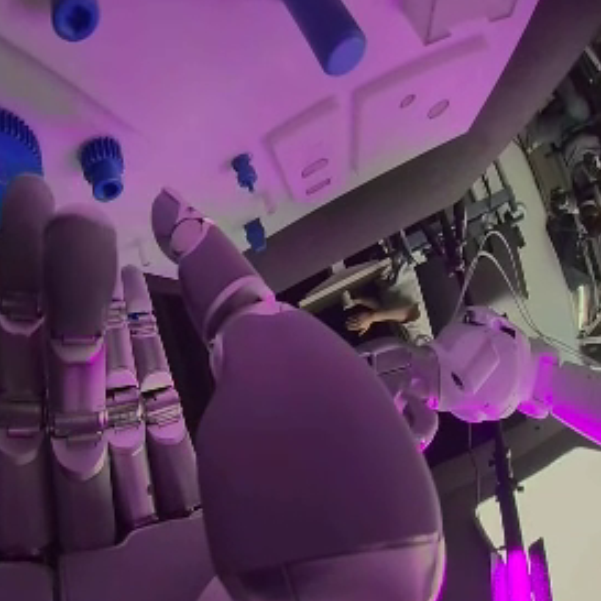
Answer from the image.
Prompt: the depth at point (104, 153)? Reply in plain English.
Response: The distance from the camera to point (104, 153) comes out to 114 mm.

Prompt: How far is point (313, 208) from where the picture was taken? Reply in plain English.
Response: The z-distance from the camera to point (313, 208) is 343 mm.

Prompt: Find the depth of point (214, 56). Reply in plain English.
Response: Point (214, 56) is at a depth of 114 mm.

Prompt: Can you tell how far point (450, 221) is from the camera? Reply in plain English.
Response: The picture puts point (450, 221) at a depth of 846 mm.

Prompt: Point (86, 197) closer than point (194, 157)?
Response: yes

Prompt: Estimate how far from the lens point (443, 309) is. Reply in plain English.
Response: Along the camera's viewing axis, point (443, 309) is 1432 mm out.

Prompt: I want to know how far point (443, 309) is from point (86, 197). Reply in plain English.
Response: Point (86, 197) lies at a distance from point (443, 309) of about 1538 mm.

